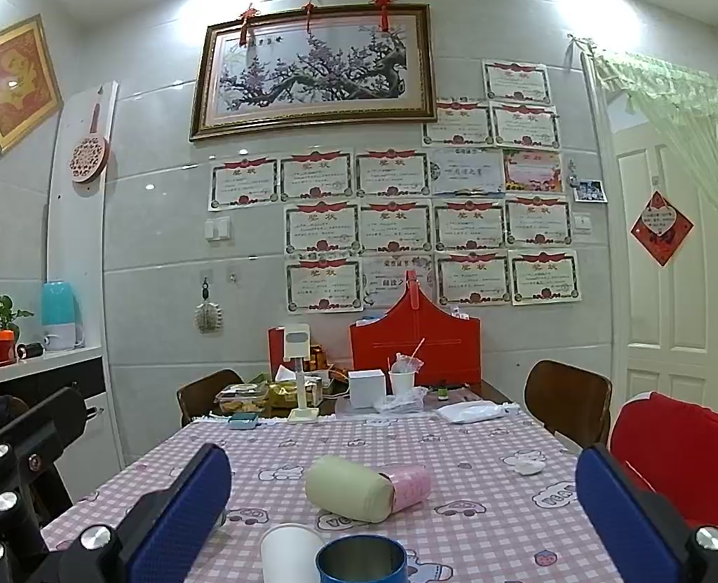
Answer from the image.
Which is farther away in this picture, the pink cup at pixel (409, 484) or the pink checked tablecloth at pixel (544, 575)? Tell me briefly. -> Looks like the pink cup.
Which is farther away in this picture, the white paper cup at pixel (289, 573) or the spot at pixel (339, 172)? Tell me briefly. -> Looks like the spot at pixel (339, 172).
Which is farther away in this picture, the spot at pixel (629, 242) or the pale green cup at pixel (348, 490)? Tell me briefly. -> Looks like the spot at pixel (629, 242).
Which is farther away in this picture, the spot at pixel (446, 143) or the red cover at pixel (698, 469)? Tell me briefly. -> Looks like the spot at pixel (446, 143).
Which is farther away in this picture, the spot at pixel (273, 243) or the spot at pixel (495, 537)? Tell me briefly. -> Looks like the spot at pixel (273, 243).
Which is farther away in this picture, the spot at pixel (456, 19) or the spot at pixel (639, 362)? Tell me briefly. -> Looks like the spot at pixel (639, 362).
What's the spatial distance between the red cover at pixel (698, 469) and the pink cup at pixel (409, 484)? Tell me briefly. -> roughly 0.486 m
